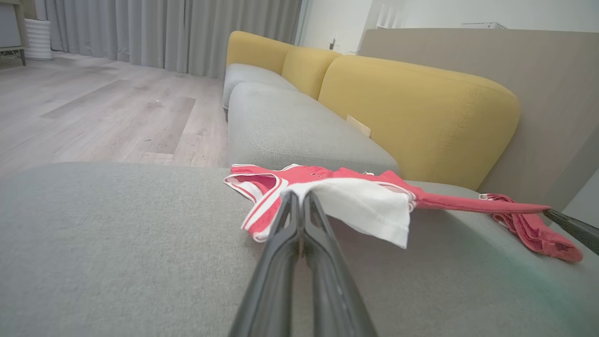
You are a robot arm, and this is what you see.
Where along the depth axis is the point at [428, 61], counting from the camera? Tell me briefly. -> The range from the camera to the point at [428, 61] is 46.3 in.
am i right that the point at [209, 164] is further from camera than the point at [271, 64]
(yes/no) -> no
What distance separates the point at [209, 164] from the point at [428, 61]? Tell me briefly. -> distance from the point at [209, 164] to the point at [428, 61] is roughly 49.6 in
